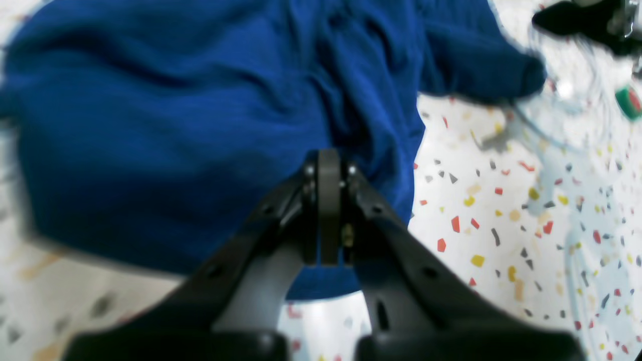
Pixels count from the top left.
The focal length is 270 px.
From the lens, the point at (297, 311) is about 16.5 centimetres away.
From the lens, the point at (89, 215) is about 14.3 centimetres away.
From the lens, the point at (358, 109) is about 21.2 centimetres away.
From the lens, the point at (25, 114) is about 14.8 centimetres away.
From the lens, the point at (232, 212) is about 16.4 centimetres away.
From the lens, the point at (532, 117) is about 28.1 centimetres away.
